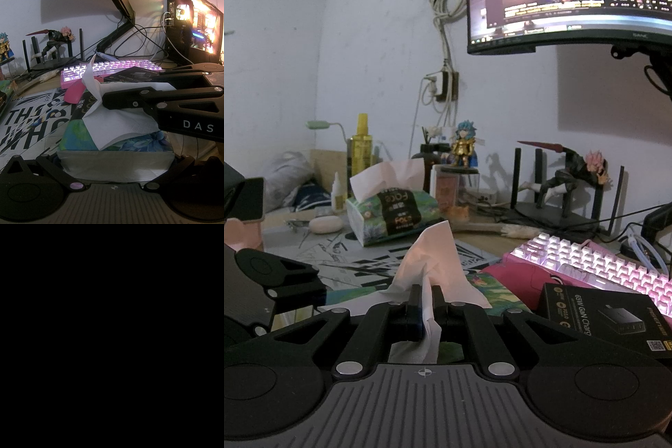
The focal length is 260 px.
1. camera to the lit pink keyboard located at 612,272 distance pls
It's roughly 273 mm from the lens.
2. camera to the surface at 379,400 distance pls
It's roughly 43 mm from the lens.
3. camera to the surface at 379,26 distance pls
It's roughly 966 mm from the lens.
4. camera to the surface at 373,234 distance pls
It's roughly 366 mm from the lens.
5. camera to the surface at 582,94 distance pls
It's roughly 495 mm from the lens.
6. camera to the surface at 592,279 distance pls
It's roughly 258 mm from the lens.
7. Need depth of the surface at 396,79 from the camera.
The depth is 967 mm.
